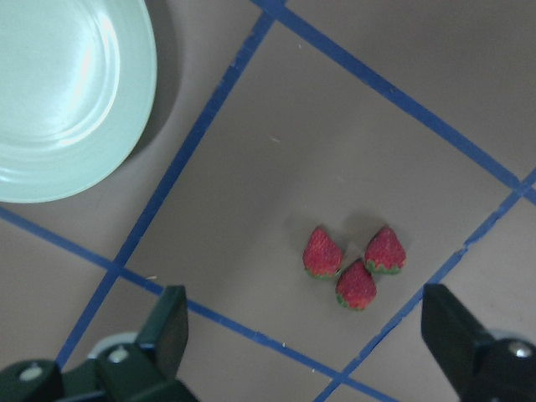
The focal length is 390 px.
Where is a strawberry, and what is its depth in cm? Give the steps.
Pixel: (383, 253)
Endpoints: (370, 240), (401, 267)
Apparent size = sqrt((401 - 370)**2 + (267 - 240)**2) = 41 px
True size ~ 3.1 cm
Distance = focal length * true size / apparent size = 390 * 3.1 / 41 = 29.5 cm
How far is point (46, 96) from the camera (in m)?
0.263
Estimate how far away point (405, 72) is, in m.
0.273
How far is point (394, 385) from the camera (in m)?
0.395
